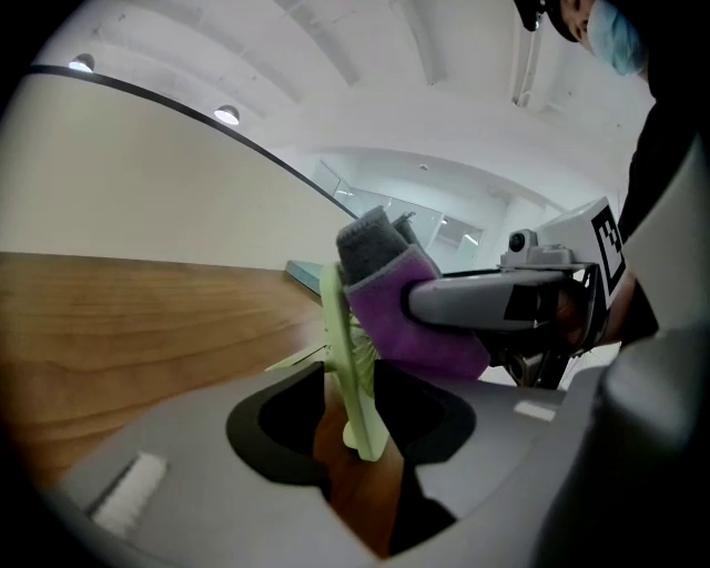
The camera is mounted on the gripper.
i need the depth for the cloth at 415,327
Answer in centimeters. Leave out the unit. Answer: 9.4
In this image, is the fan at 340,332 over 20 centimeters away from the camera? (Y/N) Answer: N
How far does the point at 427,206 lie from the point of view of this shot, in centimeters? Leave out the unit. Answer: 337.3
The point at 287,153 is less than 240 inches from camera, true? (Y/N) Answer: Y
